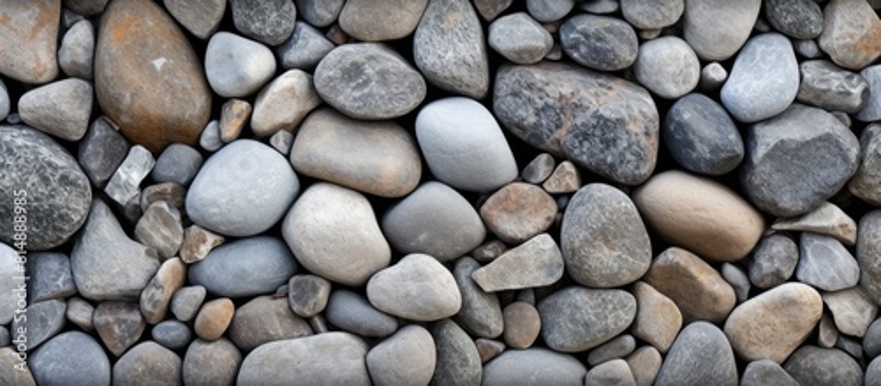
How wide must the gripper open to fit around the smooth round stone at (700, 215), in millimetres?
Best guess: 41 mm.
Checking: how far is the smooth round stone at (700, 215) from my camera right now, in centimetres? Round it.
The depth is 85 cm.
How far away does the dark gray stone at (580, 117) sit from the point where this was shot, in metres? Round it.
It's about 0.84 m away.
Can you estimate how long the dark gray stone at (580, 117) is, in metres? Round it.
Maybe 0.10 m.
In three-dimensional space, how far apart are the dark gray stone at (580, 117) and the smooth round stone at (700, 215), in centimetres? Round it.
It comes to 9 cm.
